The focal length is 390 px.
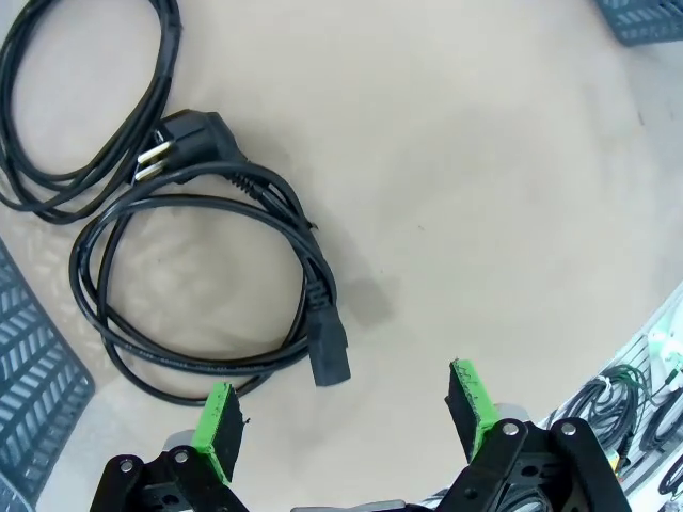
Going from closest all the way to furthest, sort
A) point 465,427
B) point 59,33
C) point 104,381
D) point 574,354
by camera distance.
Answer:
point 465,427
point 59,33
point 104,381
point 574,354

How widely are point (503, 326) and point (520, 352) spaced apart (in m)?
0.03

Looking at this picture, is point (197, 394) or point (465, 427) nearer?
point (465, 427)

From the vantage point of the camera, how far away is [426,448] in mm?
286

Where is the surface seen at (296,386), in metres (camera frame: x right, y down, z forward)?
(-0.031, 0.086, 0.254)

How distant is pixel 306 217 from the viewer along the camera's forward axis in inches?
8.92

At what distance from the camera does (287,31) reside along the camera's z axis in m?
0.20

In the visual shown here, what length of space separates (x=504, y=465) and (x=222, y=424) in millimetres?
81

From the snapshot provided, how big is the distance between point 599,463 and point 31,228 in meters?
0.31

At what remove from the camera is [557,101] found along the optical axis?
22.9 cm

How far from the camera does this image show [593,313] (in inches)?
10.98

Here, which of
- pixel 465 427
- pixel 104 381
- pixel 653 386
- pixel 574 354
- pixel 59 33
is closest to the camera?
pixel 465 427

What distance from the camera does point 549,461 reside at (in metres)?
0.08

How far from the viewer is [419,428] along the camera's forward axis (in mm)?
279

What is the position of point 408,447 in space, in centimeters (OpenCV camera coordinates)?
(5.4, 15.0, 28.3)

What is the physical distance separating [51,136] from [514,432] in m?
0.28

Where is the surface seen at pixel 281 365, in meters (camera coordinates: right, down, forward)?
(-0.038, 0.065, 0.235)

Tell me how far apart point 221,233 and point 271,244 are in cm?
3.1

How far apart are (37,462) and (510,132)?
0.35 meters

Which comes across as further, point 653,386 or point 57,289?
point 653,386

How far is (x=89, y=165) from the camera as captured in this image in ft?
0.61

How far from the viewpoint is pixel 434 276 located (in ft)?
0.81
